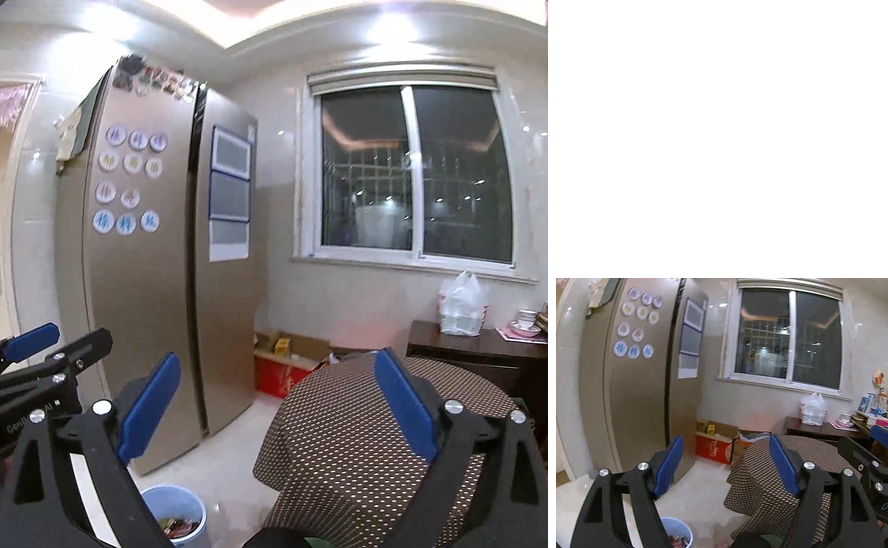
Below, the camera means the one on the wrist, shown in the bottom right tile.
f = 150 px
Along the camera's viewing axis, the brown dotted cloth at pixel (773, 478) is 43 cm out.
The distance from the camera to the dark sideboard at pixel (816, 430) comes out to 107 cm.
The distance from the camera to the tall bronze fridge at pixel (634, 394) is 67 cm.
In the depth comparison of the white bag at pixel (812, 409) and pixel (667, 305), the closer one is pixel (667, 305).
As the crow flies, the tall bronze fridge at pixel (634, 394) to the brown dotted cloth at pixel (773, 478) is 73 cm.
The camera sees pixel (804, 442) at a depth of 70 cm.
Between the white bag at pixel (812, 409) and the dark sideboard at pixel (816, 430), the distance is 20 cm.
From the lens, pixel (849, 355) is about 105 cm away.
